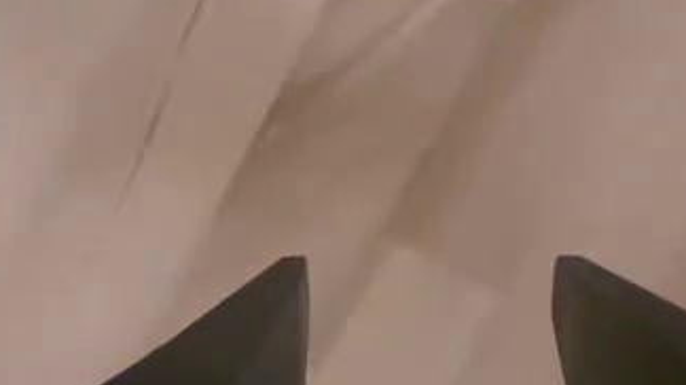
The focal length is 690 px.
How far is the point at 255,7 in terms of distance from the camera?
0.182 meters

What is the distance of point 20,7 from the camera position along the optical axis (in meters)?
0.173

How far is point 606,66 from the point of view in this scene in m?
0.203

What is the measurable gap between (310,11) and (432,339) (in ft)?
0.352

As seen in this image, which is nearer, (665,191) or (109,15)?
(109,15)

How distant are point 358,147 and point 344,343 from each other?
0.061 meters

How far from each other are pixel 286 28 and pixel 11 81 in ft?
0.235

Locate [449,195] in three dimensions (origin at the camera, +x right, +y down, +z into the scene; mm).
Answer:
(32, 1, 206)

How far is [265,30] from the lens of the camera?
0.185 meters

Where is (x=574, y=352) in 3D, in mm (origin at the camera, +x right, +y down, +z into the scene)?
(33, 22, 96)

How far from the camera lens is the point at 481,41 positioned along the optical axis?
19.5cm

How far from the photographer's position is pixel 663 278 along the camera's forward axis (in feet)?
0.742

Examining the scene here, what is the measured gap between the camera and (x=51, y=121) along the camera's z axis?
0.182 meters

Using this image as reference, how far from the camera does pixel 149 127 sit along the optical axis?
186mm

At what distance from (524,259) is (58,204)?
137mm

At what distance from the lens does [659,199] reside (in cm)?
21.8

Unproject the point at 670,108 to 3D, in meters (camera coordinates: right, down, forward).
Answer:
(0.103, -0.026, 0.211)

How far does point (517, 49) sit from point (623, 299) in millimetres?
124

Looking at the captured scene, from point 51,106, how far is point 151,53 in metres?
0.029

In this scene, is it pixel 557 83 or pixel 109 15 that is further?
pixel 557 83
